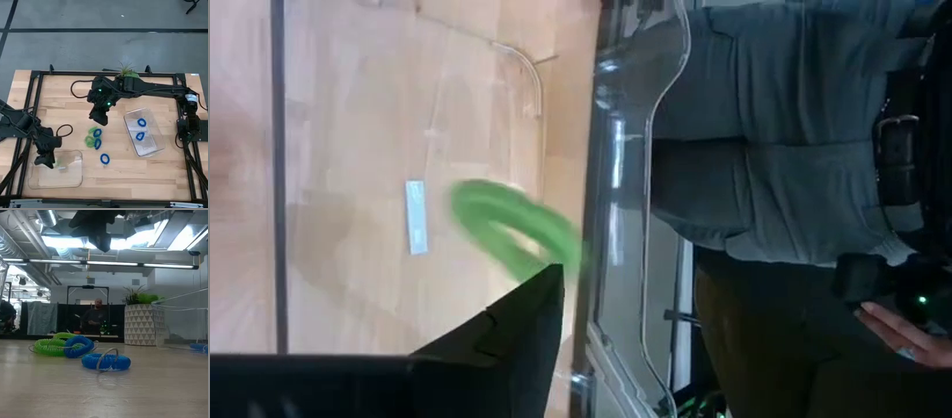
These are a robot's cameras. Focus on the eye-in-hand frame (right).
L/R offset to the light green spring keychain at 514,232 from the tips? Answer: 5.8 centimeters left.
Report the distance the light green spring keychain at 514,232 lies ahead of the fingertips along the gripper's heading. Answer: 13.7 centimeters.
